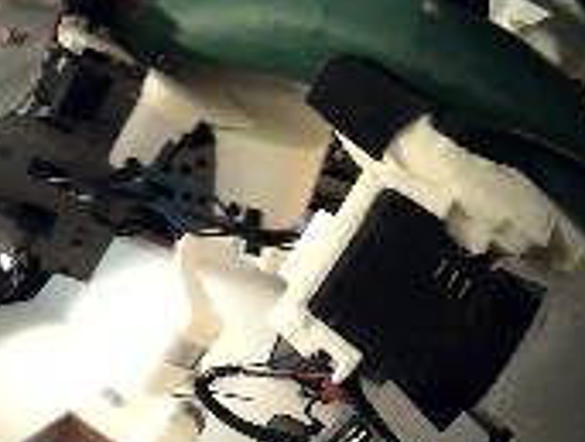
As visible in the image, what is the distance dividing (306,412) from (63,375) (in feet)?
6.161

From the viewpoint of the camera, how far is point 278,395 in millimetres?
1858

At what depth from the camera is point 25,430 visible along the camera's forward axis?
0.607 meters

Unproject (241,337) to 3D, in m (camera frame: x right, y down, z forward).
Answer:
(-0.444, 1.076, 2.209)

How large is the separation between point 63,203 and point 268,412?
220.9 cm

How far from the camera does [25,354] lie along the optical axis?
1111mm

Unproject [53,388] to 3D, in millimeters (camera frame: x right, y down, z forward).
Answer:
(-1657, 1127, 1014)

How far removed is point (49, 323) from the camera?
157.4cm

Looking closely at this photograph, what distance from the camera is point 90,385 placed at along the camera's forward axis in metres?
1.242

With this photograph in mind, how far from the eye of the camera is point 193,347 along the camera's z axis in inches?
12.13

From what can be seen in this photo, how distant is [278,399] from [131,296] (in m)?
1.840

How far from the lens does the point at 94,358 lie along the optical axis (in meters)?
1.508

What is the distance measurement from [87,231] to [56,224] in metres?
0.016

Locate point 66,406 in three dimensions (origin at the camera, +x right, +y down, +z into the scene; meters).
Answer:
(-1.473, 1.197, 0.964)

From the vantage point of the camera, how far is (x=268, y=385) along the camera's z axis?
6.275 feet

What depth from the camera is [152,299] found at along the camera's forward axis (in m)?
2.384
